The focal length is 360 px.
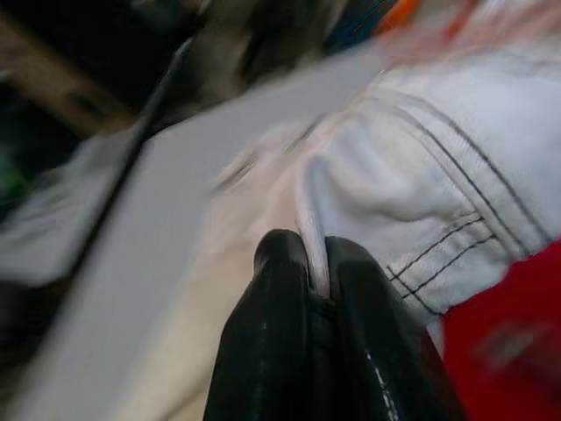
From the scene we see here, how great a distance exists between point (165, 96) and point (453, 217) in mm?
903

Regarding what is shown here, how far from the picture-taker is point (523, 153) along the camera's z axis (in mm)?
88

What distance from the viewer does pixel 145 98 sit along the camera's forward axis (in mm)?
879

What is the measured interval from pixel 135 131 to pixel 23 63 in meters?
0.322

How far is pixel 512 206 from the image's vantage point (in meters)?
0.087

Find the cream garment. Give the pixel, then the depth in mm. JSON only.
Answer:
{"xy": [422, 194], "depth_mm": 96}

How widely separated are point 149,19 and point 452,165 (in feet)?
3.189

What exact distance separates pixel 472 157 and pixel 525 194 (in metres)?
0.015

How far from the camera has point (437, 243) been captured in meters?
0.097

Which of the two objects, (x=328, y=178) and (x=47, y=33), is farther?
(x=47, y=33)

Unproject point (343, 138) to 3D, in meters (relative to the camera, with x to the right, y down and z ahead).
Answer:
(0.020, -0.024, 0.118)

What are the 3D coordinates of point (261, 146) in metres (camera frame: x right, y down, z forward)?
(-0.030, -0.090, 0.518)

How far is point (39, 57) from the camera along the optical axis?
848 millimetres

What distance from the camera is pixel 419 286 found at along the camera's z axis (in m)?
0.095

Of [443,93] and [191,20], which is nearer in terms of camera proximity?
[443,93]

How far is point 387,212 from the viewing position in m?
0.099

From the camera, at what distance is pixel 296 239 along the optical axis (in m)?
0.087
